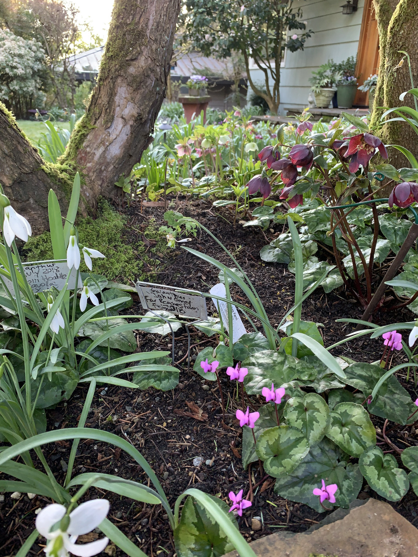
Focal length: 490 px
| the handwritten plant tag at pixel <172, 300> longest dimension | 8 cm |
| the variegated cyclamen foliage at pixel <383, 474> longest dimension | 5 cm |
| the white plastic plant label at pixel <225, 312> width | 2 cm |
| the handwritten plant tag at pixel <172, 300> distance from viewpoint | 57 cm |
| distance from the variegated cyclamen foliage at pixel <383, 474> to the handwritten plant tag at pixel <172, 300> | 28 cm |
